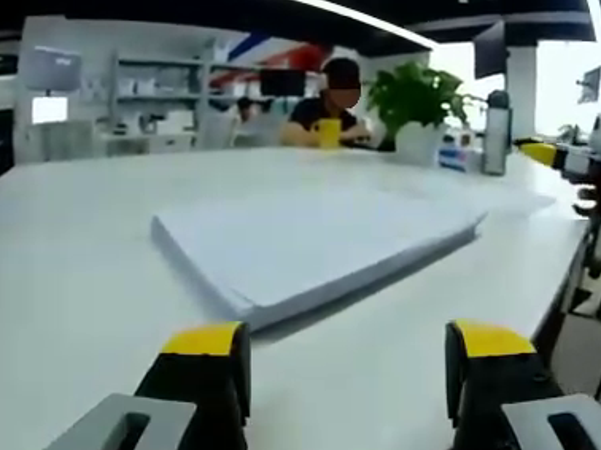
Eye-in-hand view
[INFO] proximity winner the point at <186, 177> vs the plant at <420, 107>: point at <186, 177>
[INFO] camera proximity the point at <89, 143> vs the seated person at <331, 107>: seated person at <331, 107>
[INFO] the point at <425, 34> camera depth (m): 4.98
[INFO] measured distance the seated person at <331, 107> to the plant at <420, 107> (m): 0.64
